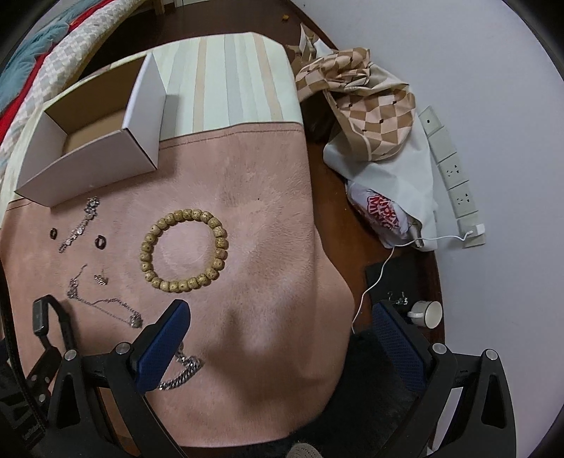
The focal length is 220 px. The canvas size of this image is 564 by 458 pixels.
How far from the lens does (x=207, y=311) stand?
16.5cm

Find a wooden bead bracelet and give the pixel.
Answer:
(184, 250)

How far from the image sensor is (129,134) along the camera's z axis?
0.120m

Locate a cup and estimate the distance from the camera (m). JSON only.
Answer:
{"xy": [426, 313], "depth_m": 0.538}

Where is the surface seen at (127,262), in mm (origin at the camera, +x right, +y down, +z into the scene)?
(-140, 21, 162)

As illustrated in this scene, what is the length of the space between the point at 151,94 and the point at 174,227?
0.456 feet

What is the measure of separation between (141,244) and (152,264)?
0.073 ft

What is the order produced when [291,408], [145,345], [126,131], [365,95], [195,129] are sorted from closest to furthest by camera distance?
[145,345]
[126,131]
[291,408]
[195,129]
[365,95]

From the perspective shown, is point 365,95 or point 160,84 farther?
point 365,95

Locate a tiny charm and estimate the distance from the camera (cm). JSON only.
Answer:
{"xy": [100, 280], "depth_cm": 15.4}

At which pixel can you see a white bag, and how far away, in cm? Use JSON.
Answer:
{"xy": [387, 211], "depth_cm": 49.4}

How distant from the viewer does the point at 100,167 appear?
142 mm

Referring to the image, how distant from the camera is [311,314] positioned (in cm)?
18.2

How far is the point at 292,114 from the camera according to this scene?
0.212 meters

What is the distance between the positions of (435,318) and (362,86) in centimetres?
75.6

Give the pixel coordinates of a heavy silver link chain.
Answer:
(187,371)

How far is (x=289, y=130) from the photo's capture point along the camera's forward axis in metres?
0.207

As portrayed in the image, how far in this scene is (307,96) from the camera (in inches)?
18.87

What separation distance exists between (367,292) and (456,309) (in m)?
0.343

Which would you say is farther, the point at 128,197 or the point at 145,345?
the point at 128,197

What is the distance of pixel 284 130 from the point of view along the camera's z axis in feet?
0.676

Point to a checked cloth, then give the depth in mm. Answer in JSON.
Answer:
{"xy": [366, 98], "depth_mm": 517}

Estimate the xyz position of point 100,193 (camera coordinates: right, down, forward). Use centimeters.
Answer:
(-19.1, -4.9, 16.8)
